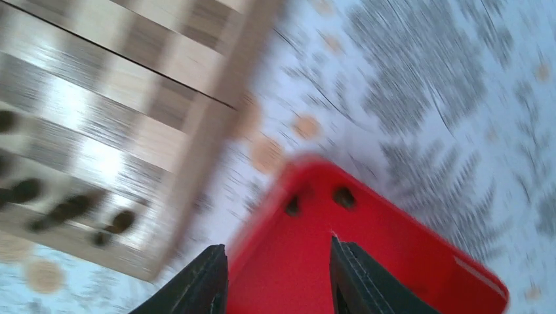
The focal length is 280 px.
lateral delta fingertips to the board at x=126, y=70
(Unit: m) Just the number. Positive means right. -0.105
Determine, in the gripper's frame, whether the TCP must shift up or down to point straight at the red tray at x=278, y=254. down
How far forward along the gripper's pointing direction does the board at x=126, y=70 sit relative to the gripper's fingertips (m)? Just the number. 0.116
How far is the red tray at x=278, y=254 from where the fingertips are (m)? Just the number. 0.148
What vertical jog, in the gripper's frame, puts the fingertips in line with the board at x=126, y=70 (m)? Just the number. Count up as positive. 0.046
